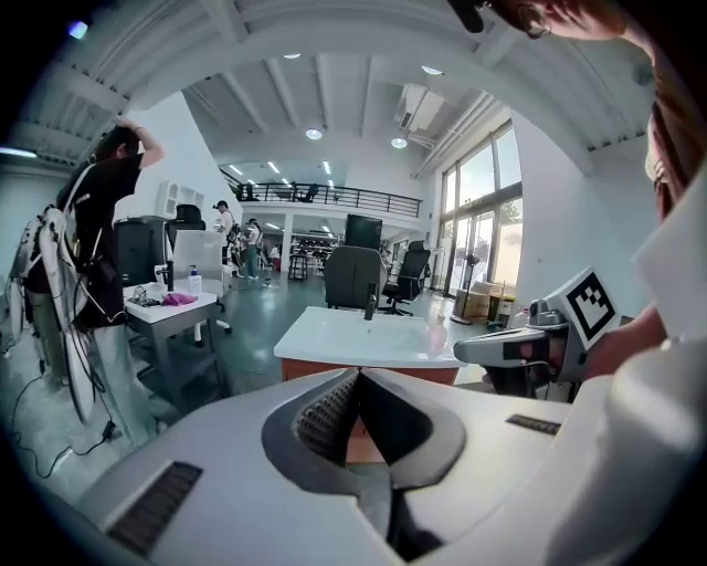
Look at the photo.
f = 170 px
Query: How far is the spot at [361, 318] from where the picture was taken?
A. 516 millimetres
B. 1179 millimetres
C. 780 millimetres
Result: C
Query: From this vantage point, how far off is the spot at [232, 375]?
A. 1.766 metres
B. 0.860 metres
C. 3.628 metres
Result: B
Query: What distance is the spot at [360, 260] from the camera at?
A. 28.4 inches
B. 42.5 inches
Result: B
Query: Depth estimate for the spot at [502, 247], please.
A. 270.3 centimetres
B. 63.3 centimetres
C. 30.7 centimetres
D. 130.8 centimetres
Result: A
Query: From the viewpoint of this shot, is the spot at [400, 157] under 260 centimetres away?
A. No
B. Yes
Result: A
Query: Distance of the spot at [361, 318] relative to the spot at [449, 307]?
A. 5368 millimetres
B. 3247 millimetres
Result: B
